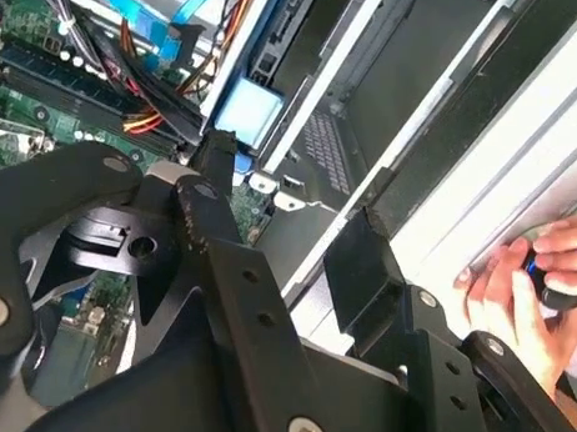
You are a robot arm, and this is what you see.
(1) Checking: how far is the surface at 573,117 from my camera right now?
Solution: About 39.9 centimeters.
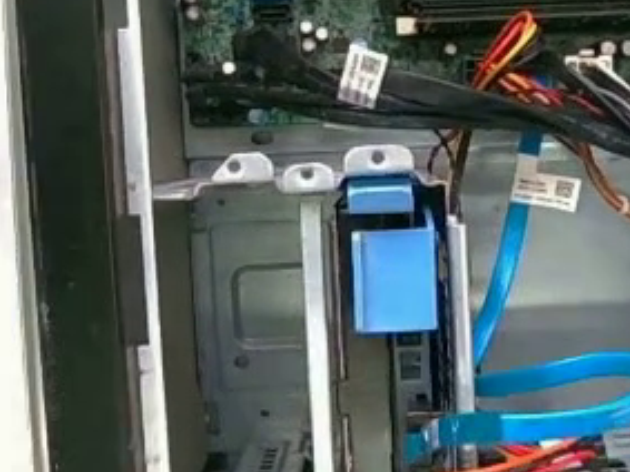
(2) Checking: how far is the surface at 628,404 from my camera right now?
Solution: About 22.8 centimeters.
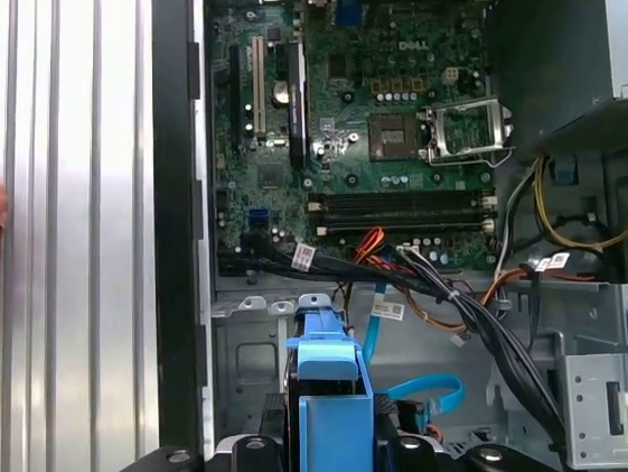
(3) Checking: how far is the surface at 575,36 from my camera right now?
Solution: About 29.5 centimeters.
